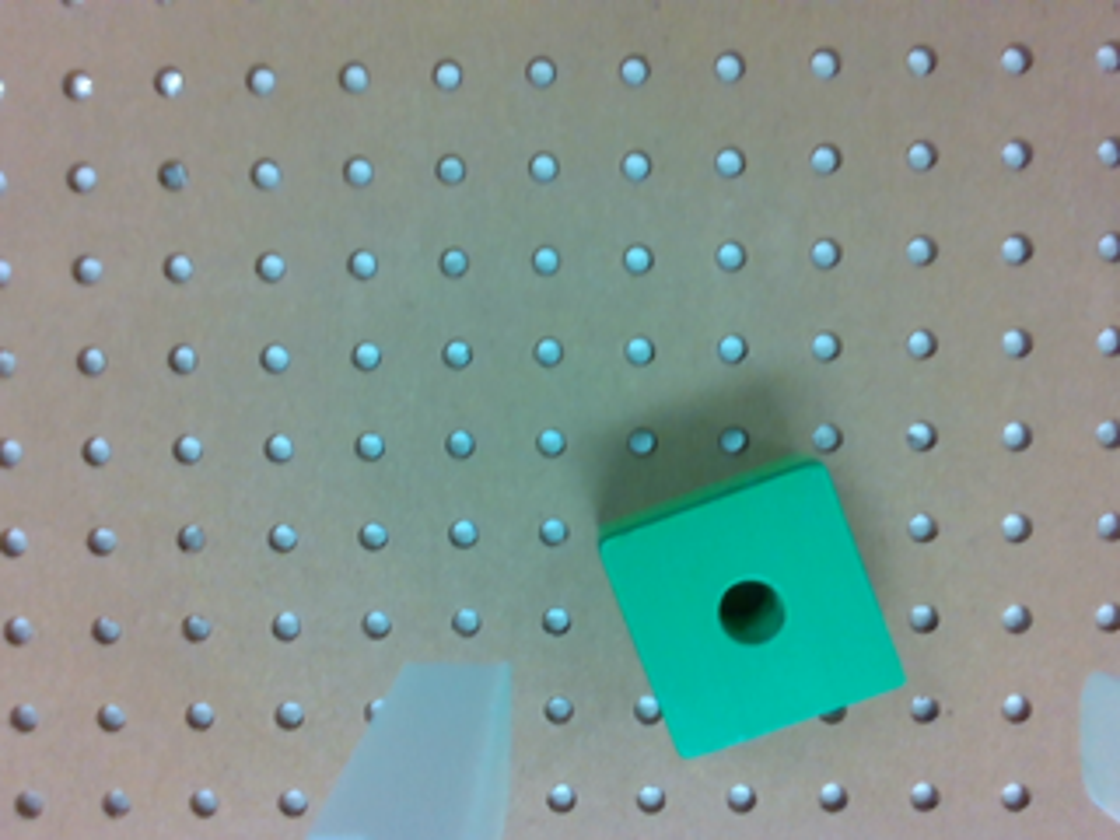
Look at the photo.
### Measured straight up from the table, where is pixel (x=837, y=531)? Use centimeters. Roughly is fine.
3

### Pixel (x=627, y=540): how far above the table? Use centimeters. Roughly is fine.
3

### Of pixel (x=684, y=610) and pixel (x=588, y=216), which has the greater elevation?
pixel (x=684, y=610)

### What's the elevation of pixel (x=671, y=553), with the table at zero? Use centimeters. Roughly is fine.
3

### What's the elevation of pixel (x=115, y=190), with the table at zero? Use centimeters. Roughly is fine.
0

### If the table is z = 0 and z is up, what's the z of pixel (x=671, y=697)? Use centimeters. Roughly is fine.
3

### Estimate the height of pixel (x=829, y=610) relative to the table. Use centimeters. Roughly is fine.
3

